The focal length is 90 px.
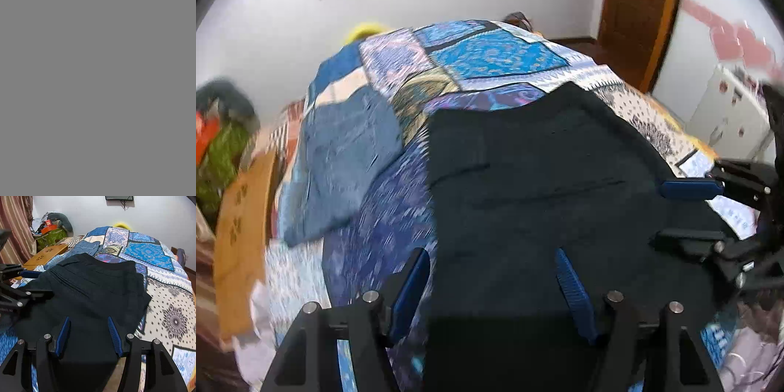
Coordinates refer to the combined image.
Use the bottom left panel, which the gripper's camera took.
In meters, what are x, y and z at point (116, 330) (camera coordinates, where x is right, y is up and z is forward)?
(0.018, -0.035, 0.084)

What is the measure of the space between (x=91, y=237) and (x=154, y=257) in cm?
46.5

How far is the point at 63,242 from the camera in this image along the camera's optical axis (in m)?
0.907

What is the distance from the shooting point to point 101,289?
0.154m

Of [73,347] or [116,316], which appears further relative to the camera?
[116,316]

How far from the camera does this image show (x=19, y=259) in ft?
3.473

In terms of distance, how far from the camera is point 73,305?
136 millimetres

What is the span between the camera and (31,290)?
0.120 metres

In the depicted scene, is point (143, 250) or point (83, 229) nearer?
point (143, 250)

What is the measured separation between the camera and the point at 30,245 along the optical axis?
46.78 inches

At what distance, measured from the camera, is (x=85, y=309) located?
129 millimetres

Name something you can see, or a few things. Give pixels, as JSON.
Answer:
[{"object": "patterned bedspread", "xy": [170, 304]}]

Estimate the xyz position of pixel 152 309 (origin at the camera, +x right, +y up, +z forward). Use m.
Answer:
(0.133, -0.035, 0.198)

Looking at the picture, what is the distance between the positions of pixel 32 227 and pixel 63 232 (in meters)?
0.673

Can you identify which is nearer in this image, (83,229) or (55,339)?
(55,339)

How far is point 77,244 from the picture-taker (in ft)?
1.786

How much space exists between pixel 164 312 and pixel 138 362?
210 mm

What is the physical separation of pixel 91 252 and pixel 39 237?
141.1 cm
